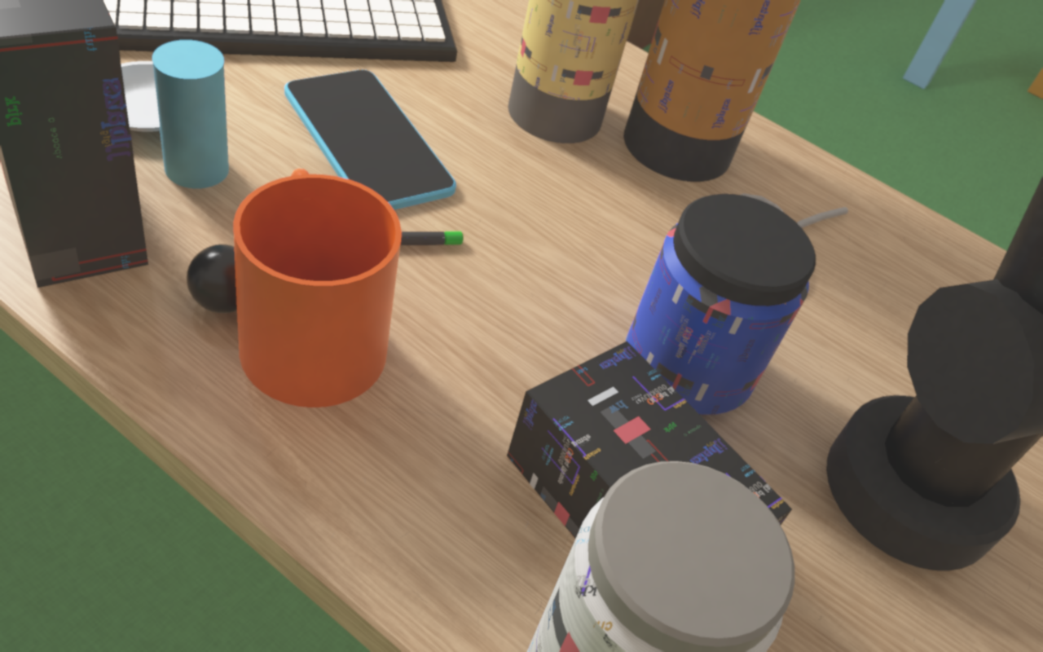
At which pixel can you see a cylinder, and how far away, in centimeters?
(191,112), 59.0 centimeters

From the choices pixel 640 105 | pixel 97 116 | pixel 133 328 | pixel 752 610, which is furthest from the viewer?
pixel 640 105

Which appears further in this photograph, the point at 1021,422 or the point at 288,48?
the point at 288,48

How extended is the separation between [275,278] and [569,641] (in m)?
0.221

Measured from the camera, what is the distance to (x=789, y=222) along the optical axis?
0.544 m

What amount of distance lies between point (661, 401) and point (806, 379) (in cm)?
15.8

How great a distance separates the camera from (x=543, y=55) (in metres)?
0.693

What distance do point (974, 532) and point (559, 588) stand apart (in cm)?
26.6

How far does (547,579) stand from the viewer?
489mm

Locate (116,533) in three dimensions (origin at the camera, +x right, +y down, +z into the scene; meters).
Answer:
(-0.530, 0.271, 1.267)

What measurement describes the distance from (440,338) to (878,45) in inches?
92.96

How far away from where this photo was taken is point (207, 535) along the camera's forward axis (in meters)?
1.288

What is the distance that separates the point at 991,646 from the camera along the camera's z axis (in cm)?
50.9

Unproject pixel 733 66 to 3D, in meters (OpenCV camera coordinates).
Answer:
(0.146, -0.178, 0.663)

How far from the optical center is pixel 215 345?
55.0 centimetres

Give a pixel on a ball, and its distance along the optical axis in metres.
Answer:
(213, 279), 0.538 metres

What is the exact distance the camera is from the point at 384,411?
0.540 meters

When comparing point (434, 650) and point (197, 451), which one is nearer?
point (434, 650)

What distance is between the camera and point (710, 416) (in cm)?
58.2
